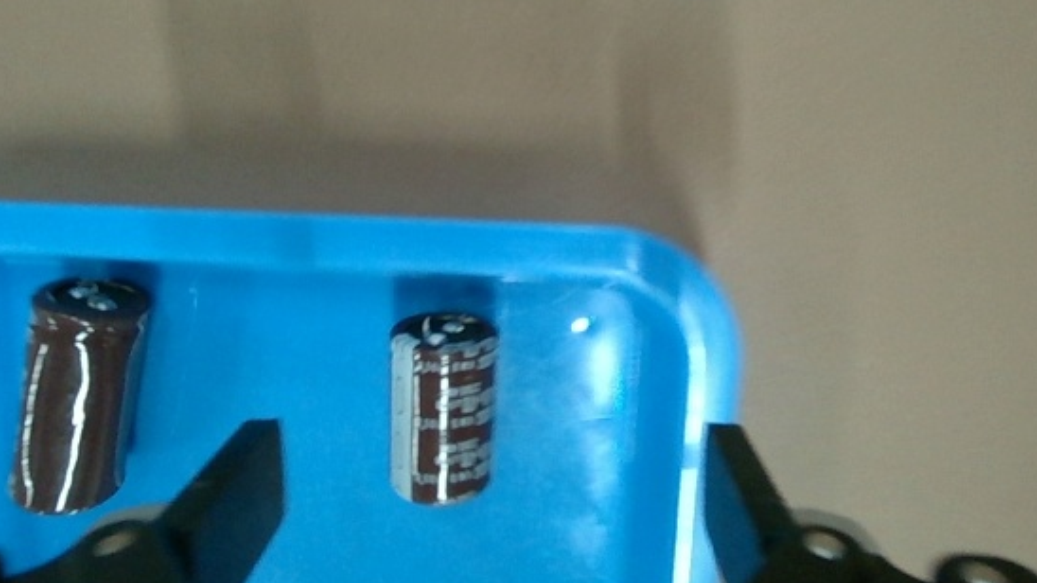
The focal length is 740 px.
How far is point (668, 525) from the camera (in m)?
0.205
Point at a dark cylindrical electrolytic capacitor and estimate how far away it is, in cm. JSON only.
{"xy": [86, 322], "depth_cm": 19.6}
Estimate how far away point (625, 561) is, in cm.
22.8
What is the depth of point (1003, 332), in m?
0.216
